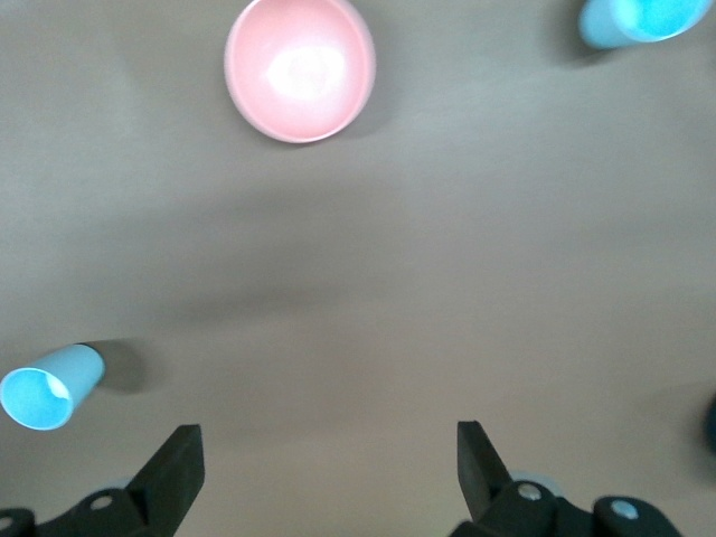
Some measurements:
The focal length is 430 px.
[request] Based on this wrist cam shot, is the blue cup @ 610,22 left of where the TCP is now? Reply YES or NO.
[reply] NO
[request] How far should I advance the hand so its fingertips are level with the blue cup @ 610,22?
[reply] 24.7 centimetres
